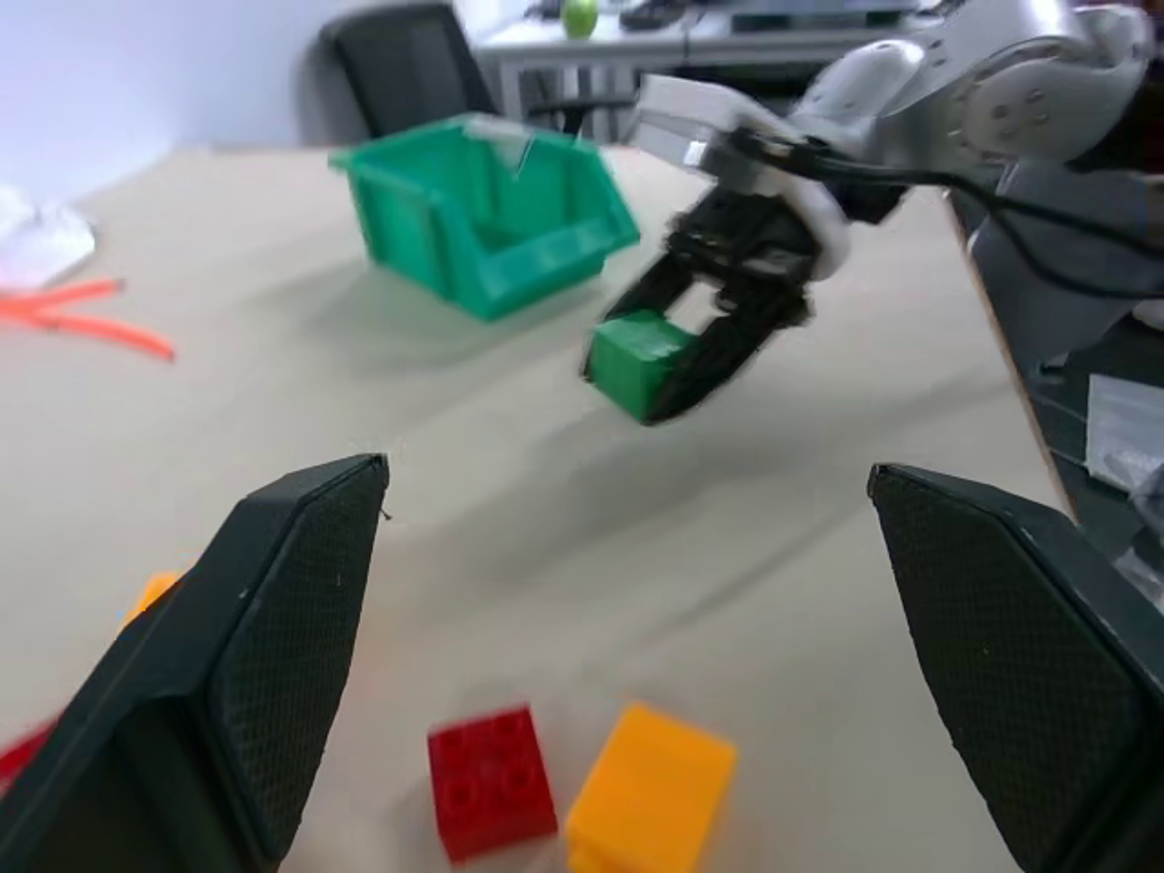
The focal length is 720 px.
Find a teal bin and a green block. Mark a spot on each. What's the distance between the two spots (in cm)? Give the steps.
Teal bin: pixel (482, 208), depth ≈ 54.8 cm
Green block: pixel (641, 361), depth ≈ 30.4 cm
Gap in the image plane ≈ 17.5 cm
Depth gap = 54.8 − 30.4 = 24.4 cm
Straight-line distance = √(gap in the image plane² + depth gap²) = √(17.5² + 24.4²) = 30.0 cm
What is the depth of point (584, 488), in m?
0.305
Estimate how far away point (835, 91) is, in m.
0.301
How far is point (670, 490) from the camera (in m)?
0.299
